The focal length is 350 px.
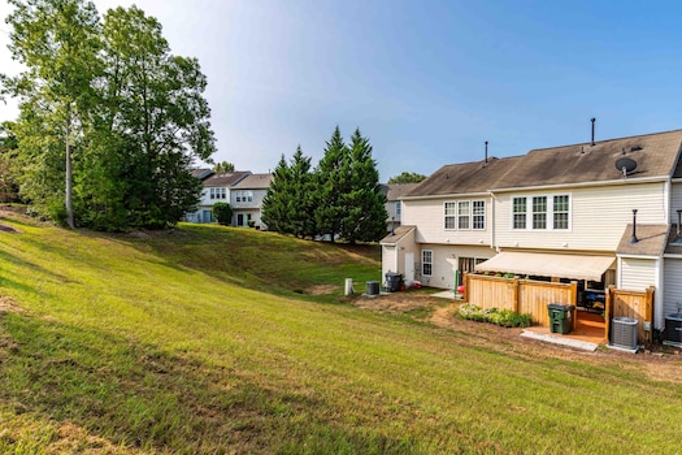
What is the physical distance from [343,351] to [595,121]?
1874 centimetres

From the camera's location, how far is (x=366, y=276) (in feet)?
86.9

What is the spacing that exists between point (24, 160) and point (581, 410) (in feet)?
119

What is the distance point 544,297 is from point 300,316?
9920mm

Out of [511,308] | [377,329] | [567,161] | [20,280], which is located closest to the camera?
[20,280]

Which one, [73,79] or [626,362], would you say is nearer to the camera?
[626,362]

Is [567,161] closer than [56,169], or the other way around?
[567,161]

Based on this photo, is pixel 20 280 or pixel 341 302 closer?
pixel 20 280

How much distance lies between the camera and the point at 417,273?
2224 centimetres

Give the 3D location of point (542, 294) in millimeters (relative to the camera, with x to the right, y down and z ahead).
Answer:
(8289, 2757, 13616)

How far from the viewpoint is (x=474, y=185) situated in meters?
20.1

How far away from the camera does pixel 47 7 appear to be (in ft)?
82.1

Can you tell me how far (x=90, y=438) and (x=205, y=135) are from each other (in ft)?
114

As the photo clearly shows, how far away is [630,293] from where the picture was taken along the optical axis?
450 inches

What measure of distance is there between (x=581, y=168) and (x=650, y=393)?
11925 millimetres

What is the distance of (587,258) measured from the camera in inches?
575

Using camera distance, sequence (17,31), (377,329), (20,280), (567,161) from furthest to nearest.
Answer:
1. (17,31)
2. (567,161)
3. (377,329)
4. (20,280)

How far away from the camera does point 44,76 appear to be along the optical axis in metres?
24.6

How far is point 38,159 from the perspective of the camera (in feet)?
85.8

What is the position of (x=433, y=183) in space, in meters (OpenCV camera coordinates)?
(6.25, -2.87, 22.89)

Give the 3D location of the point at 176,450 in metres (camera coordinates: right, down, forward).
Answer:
(-1.39, 1.90, 3.01)

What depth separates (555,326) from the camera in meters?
12.5

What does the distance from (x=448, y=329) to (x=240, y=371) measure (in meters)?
10.2
